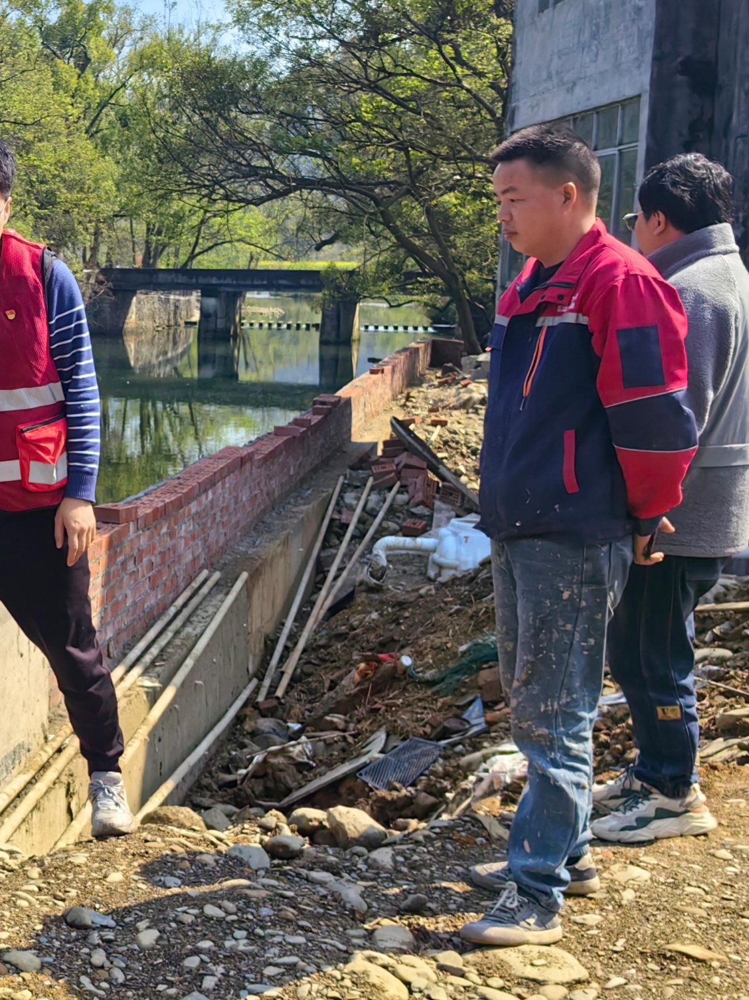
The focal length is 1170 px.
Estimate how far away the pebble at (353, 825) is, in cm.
364.1
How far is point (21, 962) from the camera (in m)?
2.617
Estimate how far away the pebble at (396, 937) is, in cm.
275.4
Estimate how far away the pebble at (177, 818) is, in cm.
440.2
